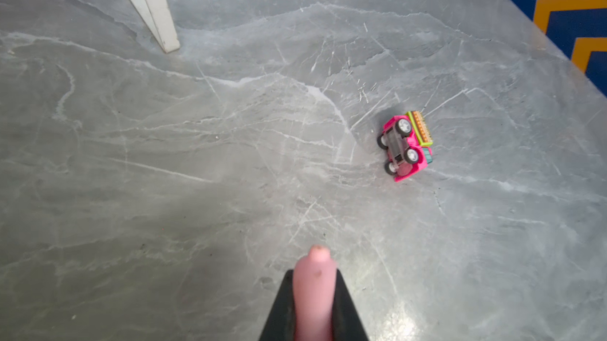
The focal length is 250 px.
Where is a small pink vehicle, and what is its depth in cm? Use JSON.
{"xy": [405, 141], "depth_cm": 18.9}
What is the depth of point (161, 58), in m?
0.19
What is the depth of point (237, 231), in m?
0.16
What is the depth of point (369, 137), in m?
0.21
